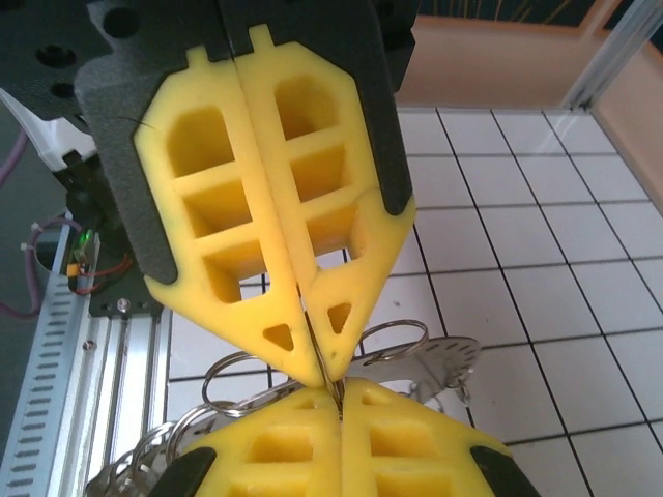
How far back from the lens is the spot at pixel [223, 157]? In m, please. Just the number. 0.084
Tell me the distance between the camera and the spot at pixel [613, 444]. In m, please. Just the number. 0.422
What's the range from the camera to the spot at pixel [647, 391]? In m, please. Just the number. 0.459
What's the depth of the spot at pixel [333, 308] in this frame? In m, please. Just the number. 0.079
